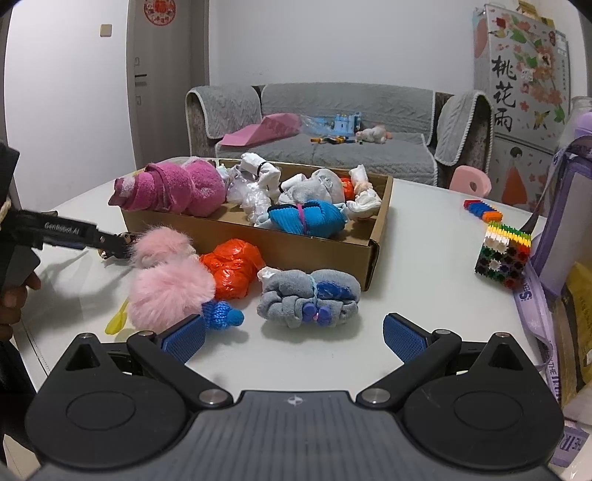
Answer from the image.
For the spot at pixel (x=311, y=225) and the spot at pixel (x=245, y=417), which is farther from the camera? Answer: The spot at pixel (x=311, y=225).
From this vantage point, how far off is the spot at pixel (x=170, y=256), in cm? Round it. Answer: 24 cm.
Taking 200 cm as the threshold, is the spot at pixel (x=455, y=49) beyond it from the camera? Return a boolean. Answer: False
